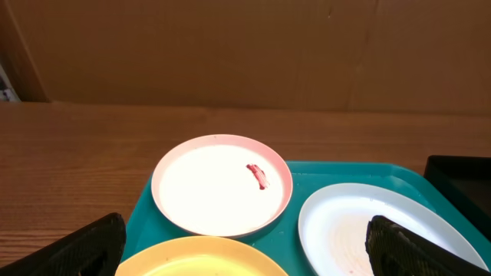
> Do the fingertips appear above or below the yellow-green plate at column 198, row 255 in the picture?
above
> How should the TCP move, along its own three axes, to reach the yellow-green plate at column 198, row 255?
left 1.9 inches, down 5.8 inches, forward 4.1 inches
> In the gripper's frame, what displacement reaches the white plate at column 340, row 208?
right 4.8 inches, down 6.0 inches, forward 7.1 inches
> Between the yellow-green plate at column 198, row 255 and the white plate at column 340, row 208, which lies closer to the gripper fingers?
the yellow-green plate
